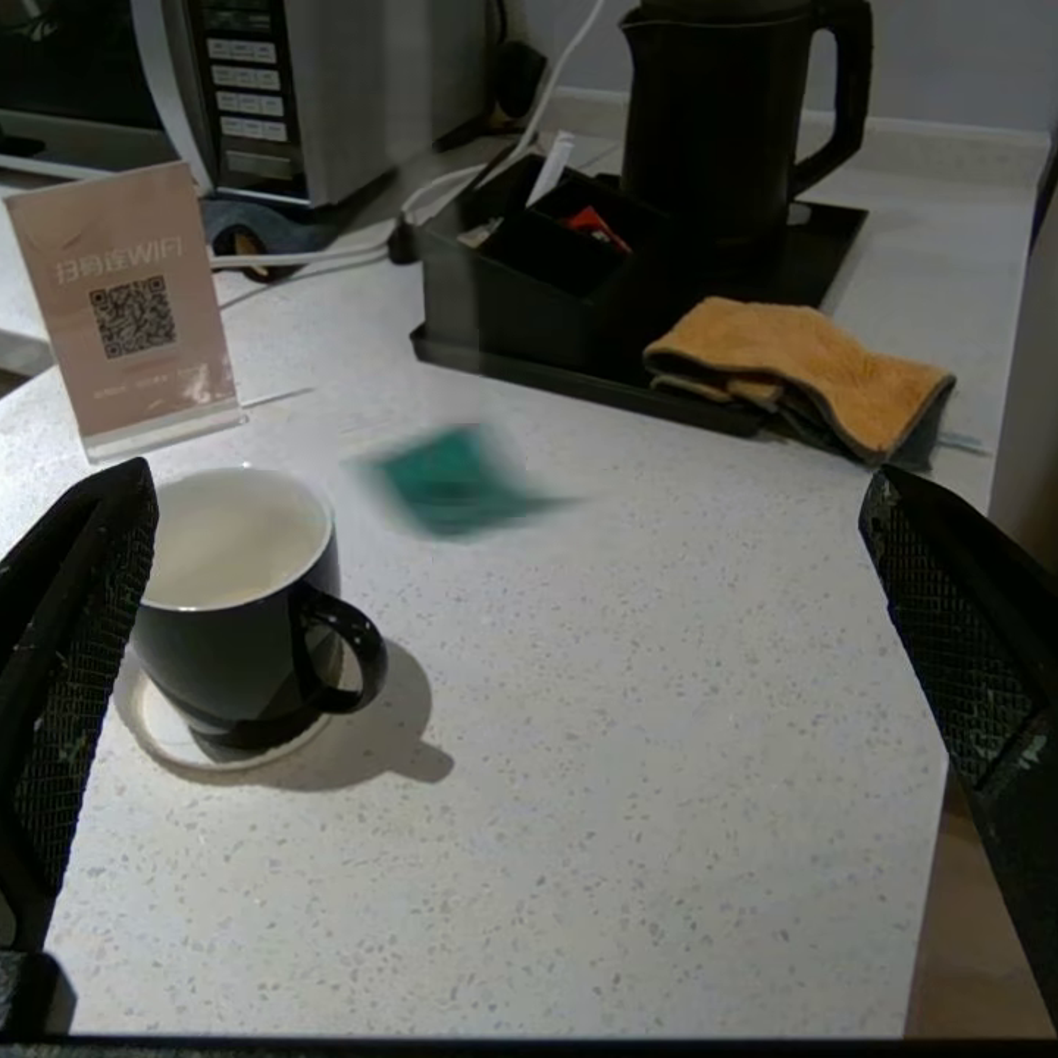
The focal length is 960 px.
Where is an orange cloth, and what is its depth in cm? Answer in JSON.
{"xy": [798, 366], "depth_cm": 56.0}
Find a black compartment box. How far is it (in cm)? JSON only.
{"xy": [534, 250], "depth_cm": 63.4}
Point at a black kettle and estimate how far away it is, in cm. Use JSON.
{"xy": [733, 116], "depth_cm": 64.4}
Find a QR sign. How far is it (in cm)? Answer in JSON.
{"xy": [130, 301], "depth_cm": 55.1}
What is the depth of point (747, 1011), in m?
0.319
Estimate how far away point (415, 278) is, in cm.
75.0
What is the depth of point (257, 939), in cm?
34.4
